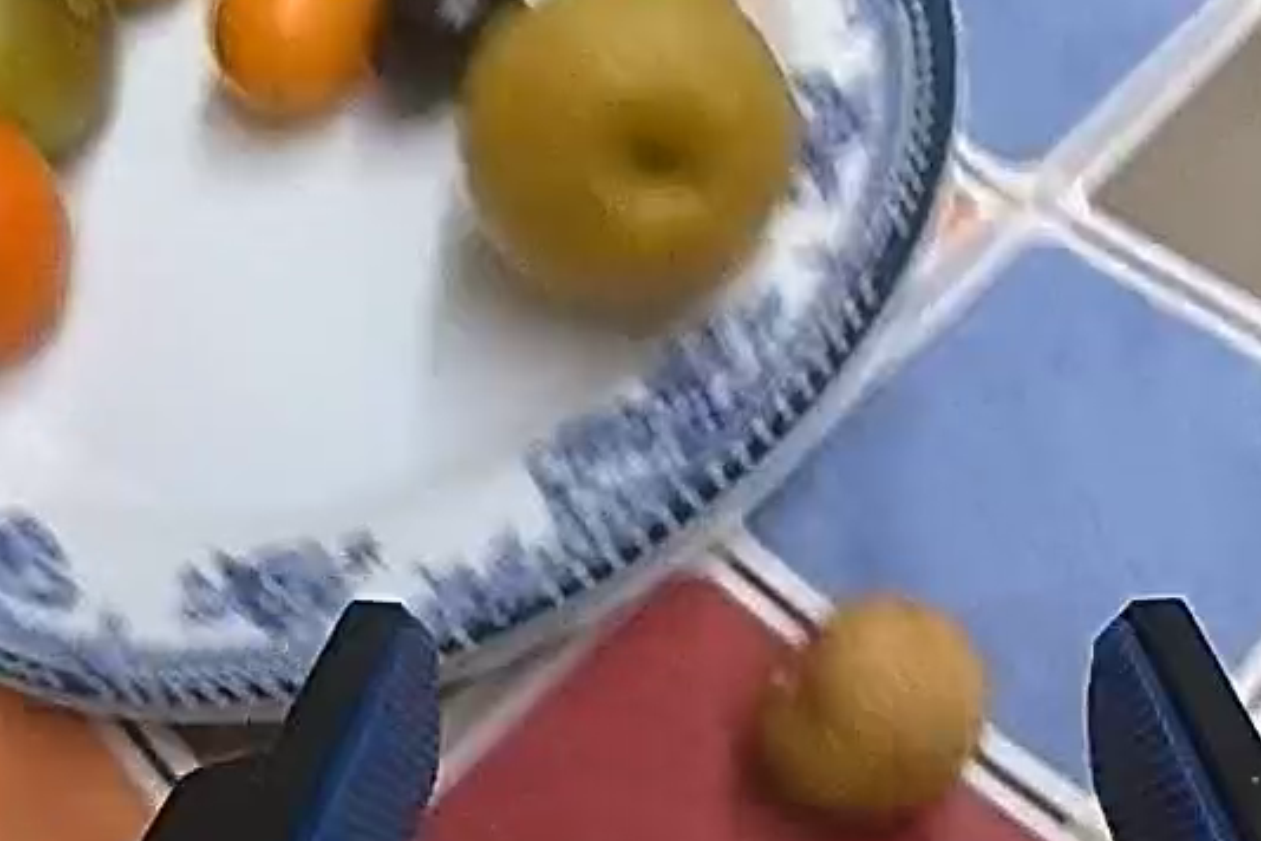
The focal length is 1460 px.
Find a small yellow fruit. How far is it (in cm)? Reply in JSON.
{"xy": [865, 731], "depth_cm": 15.6}
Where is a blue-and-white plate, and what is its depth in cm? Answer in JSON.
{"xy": [301, 400], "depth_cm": 21.2}
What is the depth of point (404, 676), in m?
0.11
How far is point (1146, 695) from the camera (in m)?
0.10
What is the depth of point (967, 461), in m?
0.20
